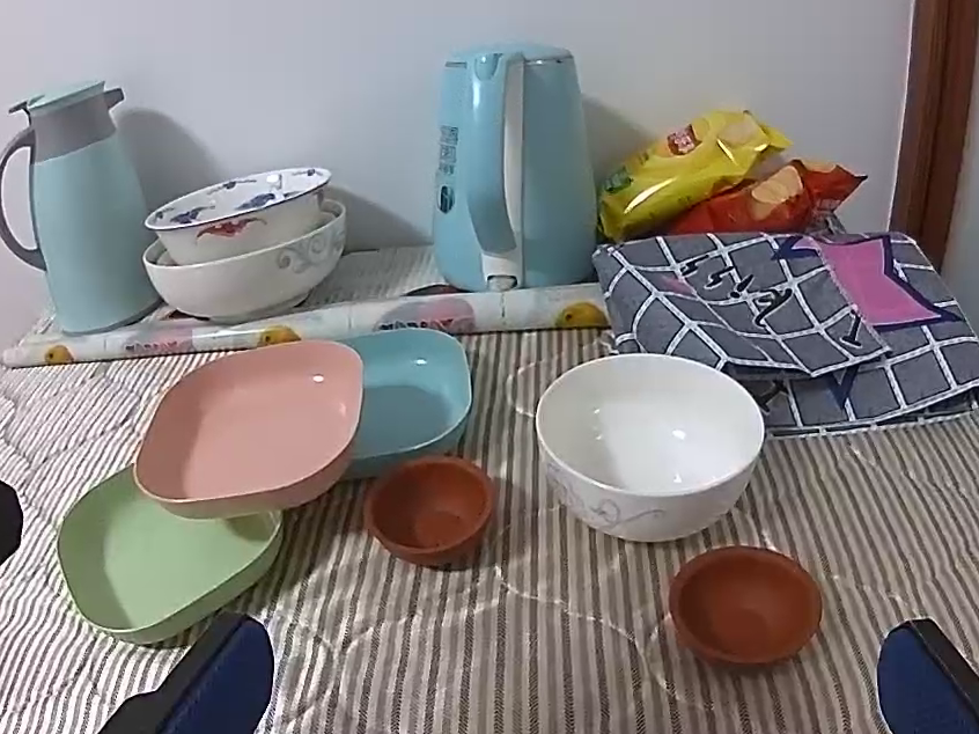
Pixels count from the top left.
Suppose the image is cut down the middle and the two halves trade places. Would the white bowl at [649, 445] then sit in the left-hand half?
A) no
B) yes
B
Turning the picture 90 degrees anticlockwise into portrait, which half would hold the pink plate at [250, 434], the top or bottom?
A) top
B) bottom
B
